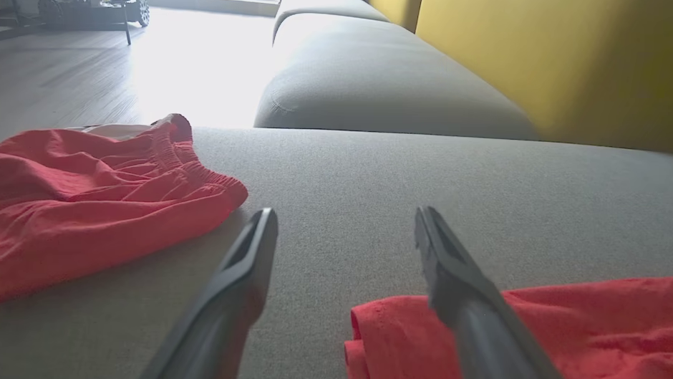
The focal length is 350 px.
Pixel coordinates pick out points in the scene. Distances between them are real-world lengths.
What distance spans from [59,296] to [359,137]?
318 mm

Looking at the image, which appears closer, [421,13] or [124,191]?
[124,191]

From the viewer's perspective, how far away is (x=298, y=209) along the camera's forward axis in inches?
11.79

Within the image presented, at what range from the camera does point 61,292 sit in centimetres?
21.8

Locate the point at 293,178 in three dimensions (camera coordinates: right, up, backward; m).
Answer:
(-0.041, 0.010, -0.339)

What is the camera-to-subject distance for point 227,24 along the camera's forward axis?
2575mm

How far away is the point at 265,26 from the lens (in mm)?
2648

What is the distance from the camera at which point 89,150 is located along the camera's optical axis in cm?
34.5

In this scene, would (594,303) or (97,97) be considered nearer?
(594,303)

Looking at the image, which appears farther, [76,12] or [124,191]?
[76,12]

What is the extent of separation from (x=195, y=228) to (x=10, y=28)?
268.3 centimetres

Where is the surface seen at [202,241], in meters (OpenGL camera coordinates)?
(-0.099, -0.038, -0.261)

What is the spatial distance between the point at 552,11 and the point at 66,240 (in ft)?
2.865

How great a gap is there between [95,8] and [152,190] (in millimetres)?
2541

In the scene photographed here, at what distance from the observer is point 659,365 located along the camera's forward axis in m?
0.183

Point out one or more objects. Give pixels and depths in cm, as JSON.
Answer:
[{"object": "wheeled machine", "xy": [93, 4], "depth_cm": 209.2}]

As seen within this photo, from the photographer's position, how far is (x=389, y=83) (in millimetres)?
683

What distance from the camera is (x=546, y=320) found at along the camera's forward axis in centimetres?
21.8
